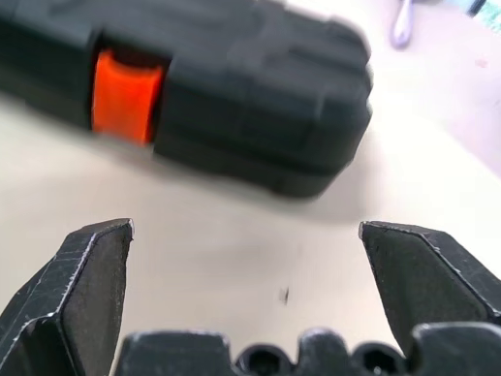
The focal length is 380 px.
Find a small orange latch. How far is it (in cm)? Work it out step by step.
Position in the image: (126, 91)
Opposite edges: (117, 135), (130, 67)
Size in the image = √((130 − 117)² + (135 − 67)²) = 69 px
Real size ≈ 3.4 cm
Depth = focal length × real size / size in the image = 380 × 3.4 / 69 = 18.7 cm
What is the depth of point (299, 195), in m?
0.213
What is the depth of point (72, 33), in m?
0.169
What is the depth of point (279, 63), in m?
0.195
